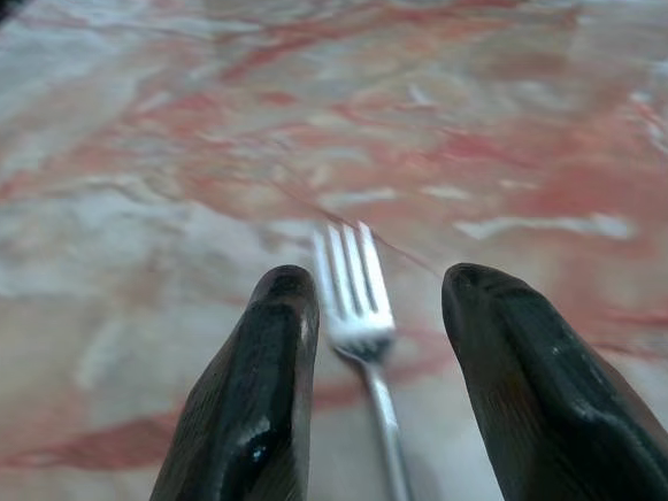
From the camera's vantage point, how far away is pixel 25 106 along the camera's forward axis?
29.1 centimetres

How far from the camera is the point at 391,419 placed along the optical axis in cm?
13.3

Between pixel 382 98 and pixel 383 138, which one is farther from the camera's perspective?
pixel 382 98

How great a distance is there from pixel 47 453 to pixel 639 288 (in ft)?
0.659

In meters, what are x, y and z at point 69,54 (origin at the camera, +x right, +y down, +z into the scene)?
(-0.202, -0.150, 0.351)

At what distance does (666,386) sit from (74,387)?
0.183 metres

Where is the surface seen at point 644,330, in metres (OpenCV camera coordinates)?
(0.104, 0.027, 0.154)

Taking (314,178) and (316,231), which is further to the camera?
(314,178)

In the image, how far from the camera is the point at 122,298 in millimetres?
173

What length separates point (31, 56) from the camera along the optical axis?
35.0 cm

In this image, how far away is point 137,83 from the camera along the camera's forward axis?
30.7 cm

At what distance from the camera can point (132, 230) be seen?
200 millimetres

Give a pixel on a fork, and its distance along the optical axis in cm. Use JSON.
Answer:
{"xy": [361, 311], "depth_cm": 16.1}

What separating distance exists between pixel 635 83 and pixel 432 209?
0.180m

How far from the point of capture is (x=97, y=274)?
0.598 feet

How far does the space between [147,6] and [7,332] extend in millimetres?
369

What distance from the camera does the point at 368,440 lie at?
0.130 meters

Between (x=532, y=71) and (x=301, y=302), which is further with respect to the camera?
(x=532, y=71)
